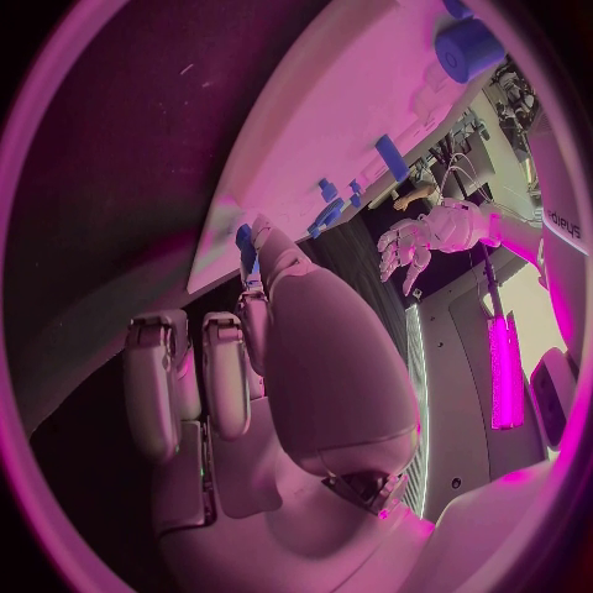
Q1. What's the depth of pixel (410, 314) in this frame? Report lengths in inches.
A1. 90.8

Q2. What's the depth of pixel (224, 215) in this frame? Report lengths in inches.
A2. 4.3

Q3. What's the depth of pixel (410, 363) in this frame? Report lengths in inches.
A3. 63.5

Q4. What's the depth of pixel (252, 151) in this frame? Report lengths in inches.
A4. 2.9

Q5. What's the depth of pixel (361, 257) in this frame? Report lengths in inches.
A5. 63.2

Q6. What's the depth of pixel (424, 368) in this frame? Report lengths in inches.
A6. 55.9

